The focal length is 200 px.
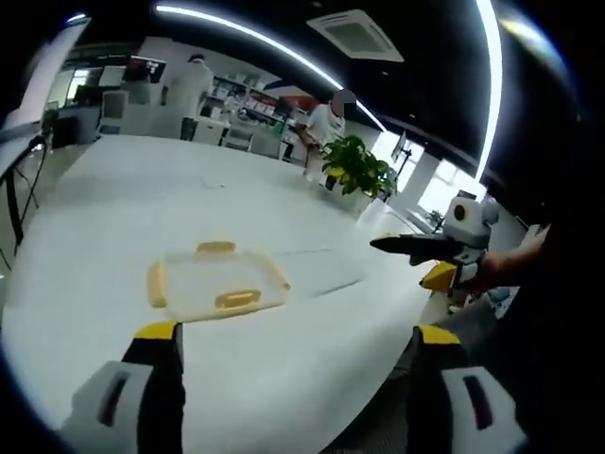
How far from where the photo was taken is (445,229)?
25.3cm

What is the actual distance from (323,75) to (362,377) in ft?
18.021

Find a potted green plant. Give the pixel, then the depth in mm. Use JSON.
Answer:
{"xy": [359, 169], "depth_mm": 810}

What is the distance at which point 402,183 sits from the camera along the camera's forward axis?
17.645 feet

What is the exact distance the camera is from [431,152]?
15.497 ft

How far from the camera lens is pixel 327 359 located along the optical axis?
225mm

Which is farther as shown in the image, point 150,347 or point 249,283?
point 249,283

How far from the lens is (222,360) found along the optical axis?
0.558 feet

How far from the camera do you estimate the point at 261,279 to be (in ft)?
0.995

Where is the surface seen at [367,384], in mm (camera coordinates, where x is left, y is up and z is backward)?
(-92, -205, -205)

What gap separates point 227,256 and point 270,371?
194 mm

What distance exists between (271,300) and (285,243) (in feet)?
0.573

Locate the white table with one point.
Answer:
[122, 189]

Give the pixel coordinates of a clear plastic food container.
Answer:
(216, 281)

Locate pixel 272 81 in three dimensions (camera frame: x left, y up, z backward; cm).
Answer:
(83.2, 460.9, -472.5)

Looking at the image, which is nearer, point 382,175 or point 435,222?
point 382,175

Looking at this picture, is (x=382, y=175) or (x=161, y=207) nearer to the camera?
(x=161, y=207)

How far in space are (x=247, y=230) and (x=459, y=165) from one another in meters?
6.327

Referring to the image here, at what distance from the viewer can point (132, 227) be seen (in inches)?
9.85

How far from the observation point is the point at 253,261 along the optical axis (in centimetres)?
33.3
